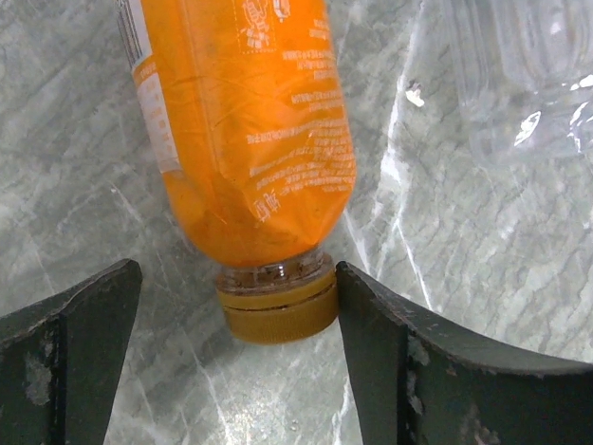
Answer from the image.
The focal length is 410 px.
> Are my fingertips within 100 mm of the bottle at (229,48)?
yes
